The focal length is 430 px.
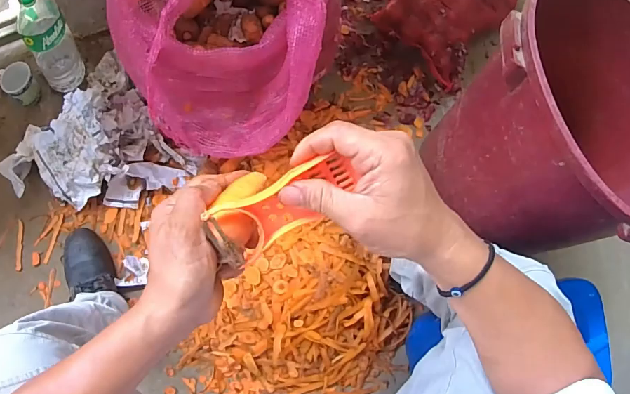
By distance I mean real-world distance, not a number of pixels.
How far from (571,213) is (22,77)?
1106mm

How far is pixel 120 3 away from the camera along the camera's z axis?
612 mm

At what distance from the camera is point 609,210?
1.507 ft

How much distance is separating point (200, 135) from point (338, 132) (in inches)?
20.91

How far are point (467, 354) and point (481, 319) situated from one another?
0.116 metres

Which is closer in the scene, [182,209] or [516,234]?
[182,209]

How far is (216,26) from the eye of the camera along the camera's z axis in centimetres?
70.3

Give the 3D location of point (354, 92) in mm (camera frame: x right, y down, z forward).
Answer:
(97, -249, 1019)

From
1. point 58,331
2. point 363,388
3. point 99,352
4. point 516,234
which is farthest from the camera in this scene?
point 363,388

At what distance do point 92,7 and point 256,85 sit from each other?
0.523 metres

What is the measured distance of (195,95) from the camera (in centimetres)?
75.3

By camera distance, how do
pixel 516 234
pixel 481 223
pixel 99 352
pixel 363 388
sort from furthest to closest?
pixel 363 388
pixel 481 223
pixel 516 234
pixel 99 352

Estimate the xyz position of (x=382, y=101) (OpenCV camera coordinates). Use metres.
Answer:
(0.167, -0.228, 1.024)

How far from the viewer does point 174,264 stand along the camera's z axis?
0.292 m

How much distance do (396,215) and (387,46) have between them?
0.900m

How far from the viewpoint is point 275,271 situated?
769mm

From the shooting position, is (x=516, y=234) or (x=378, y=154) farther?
(x=516, y=234)

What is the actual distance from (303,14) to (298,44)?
0.046 m

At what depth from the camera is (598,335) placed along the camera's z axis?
0.611m

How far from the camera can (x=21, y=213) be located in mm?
813

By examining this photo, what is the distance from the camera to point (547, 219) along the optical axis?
59.9cm

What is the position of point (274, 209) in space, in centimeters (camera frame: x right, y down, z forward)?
(-3.0, 0.9, 32.3)

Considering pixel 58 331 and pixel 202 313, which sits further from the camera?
pixel 58 331
